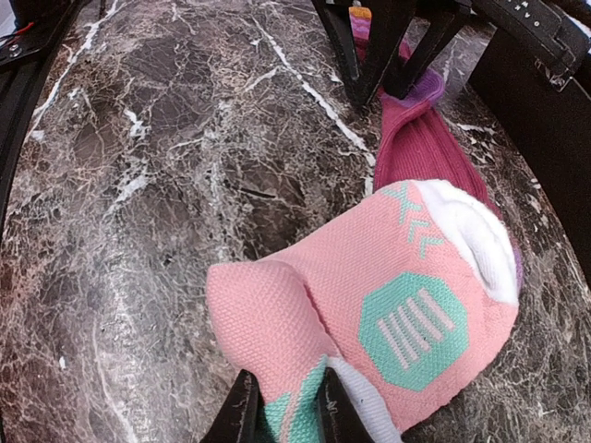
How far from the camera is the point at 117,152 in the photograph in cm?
15.6

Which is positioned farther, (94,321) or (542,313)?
(542,313)

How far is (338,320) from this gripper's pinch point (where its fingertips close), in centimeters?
3.0

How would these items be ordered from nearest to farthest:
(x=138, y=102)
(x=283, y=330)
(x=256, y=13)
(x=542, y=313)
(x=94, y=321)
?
(x=283, y=330) < (x=94, y=321) < (x=542, y=313) < (x=138, y=102) < (x=256, y=13)

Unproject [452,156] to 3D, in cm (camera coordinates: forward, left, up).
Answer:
(17.2, -10.1, 4.0)

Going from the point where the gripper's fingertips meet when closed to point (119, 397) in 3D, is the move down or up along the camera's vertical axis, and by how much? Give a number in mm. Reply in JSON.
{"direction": "down", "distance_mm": 18}

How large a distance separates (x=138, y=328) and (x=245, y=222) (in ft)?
0.219

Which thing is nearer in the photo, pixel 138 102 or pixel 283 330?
pixel 283 330

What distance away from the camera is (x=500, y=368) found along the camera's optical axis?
0.395ft

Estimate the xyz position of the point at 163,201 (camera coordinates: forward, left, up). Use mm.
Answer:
(144, 59, 10)

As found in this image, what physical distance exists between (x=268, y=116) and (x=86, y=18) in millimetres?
251

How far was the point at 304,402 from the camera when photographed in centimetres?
7.6

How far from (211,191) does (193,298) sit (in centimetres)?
5.3

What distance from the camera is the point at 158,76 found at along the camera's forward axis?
0.190 m

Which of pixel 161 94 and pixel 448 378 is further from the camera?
pixel 161 94

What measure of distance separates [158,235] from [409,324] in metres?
0.113

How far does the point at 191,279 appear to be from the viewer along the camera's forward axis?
128mm

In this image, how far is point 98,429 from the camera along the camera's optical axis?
0.092 meters

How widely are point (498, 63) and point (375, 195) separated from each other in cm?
19.2

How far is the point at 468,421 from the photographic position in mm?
108

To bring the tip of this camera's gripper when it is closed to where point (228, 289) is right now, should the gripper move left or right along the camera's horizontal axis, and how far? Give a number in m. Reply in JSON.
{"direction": "left", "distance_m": 0.018}

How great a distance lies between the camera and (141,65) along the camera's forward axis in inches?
7.68

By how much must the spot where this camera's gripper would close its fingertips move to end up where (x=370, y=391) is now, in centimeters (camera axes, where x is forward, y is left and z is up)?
(-0.5, -2.6, -0.2)

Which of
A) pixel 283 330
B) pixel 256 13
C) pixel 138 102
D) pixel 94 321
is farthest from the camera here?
pixel 256 13

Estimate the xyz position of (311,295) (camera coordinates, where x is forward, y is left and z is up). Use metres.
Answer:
(0.115, -0.009, -0.027)

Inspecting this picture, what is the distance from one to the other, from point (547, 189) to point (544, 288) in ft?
0.276

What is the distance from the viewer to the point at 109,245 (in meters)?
0.130
